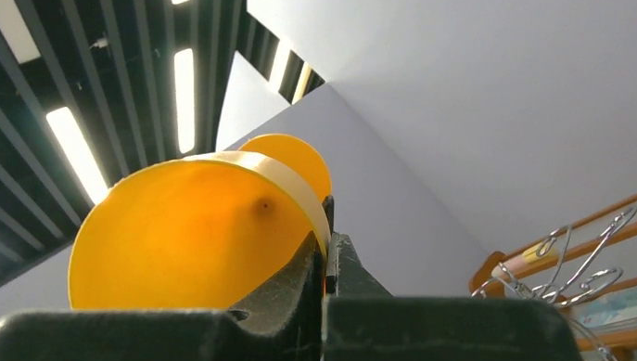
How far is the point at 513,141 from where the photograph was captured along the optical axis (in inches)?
29.54

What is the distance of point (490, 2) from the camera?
63.7cm

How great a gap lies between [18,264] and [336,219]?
3.248 meters

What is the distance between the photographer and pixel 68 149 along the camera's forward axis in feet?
8.082

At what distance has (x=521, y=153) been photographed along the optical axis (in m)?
0.749

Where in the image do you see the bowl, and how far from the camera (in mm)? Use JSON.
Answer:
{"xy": [186, 233], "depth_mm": 175}

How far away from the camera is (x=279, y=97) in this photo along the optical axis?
1.223 metres

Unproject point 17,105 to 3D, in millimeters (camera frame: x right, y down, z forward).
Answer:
(-1524, -379, 2147)

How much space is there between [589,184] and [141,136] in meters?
2.821

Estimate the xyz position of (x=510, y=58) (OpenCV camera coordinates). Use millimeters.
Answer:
(324, -207, 661)

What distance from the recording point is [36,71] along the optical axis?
1998 millimetres

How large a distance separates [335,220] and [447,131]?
13.06 inches

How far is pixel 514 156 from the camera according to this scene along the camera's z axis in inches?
30.16

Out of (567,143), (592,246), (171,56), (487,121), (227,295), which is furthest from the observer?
(171,56)

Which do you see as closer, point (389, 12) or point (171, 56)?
point (389, 12)

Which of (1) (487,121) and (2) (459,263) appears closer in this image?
(1) (487,121)

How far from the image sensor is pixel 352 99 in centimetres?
107.4

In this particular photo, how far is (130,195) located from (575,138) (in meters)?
0.708
